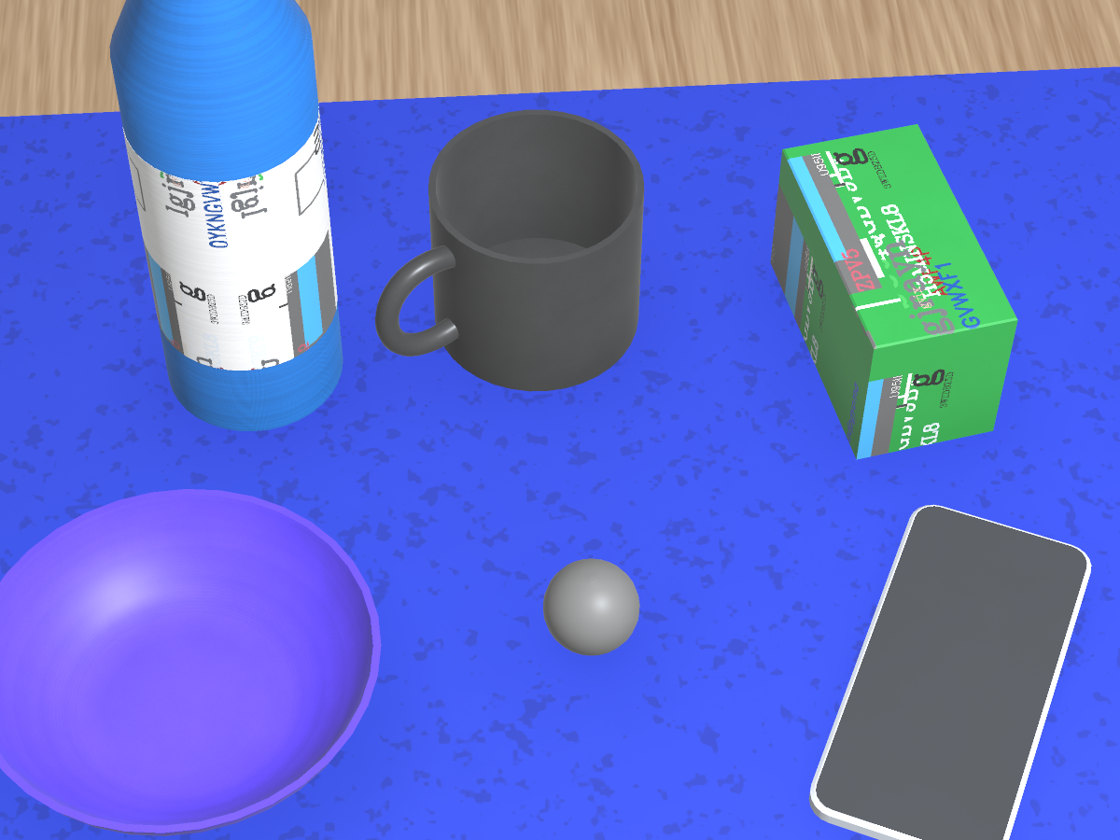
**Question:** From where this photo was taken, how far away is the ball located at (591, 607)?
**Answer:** 95.1 cm

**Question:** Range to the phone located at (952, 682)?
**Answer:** 96.1 cm

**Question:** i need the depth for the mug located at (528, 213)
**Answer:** 110.4 cm

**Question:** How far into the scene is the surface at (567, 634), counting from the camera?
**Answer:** 95.7 cm

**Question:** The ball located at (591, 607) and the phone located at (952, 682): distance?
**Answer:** 14.4 cm

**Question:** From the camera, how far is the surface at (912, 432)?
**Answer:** 103.6 cm

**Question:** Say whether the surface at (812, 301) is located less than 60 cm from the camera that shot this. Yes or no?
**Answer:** no

